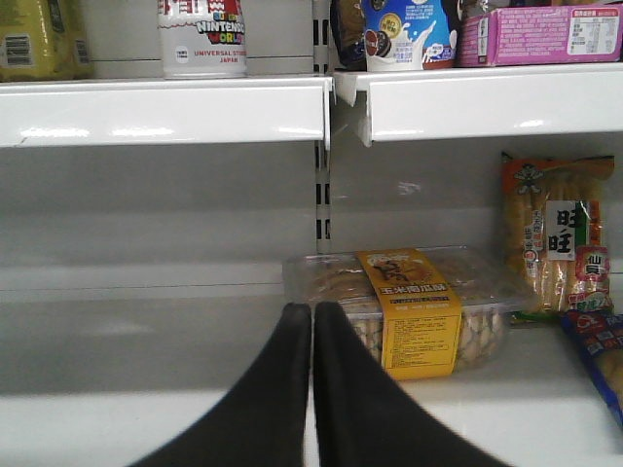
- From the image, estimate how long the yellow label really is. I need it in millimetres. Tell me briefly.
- About 147 millimetres, I think.
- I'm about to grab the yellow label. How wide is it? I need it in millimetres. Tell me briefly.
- Something like 73 millimetres.
